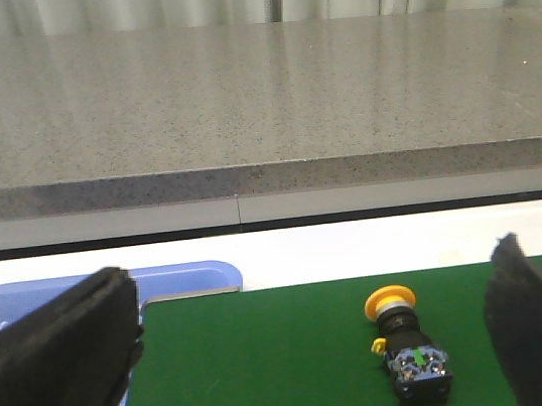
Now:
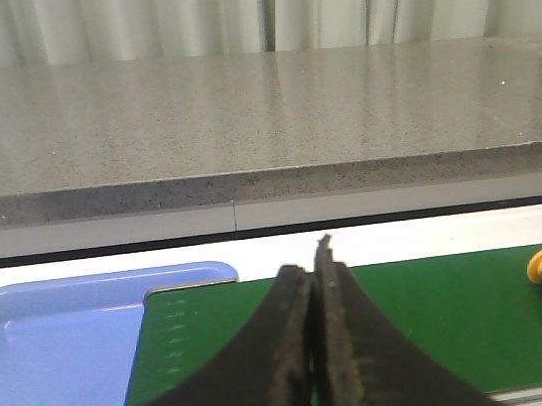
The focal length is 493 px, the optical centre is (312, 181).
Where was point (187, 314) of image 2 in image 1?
[188, 330]
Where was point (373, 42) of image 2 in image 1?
[386, 12]
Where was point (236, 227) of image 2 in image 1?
[241, 219]
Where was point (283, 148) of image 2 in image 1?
[290, 137]
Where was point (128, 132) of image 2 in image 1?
[126, 115]
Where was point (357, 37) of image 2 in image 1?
[369, 6]
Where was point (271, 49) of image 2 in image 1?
[278, 20]
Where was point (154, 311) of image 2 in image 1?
[151, 328]
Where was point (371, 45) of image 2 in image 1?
[384, 16]
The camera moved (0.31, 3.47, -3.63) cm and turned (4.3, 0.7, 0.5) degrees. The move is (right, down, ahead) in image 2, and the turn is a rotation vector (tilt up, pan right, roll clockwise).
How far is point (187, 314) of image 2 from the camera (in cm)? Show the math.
Match in image 1: (188, 330)
Lens distortion: small
With the camera's turn undone = (188, 330) rotated by (-4.3, -0.7, -0.5) degrees = (180, 373)
Disparity in y = 373 - 314 = 59 px
Pixels from centre = 373 - 181 = 192 px
Depth = (focal length * move down - pixels from centre * move ahead) / disparity = (493 * 3.47 - 192 * (-3.63)) / 59 = (1710.71 - (-696.96)) / 59 = 2407.67 / 59 = 40.8 cm
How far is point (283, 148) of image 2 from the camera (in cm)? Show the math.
Match in image 1: (290, 137)
Lens distortion: small
With the camera's turn undone = (290, 137) rotated by (-4.3, -0.7, -0.5) degrees = (284, 174)
Disparity in y = 174 - 148 = 26 px
Pixels from centre = 174 - 181 = -7 px
Depth = (focal length * move down - pixels from centre * move ahead) / disparity = (493 * 3.47 - (-7) * (-3.63)) / 26 = (1710.71 - 25.41) / 26 = 1685.3 / 26 = 64.8 cm
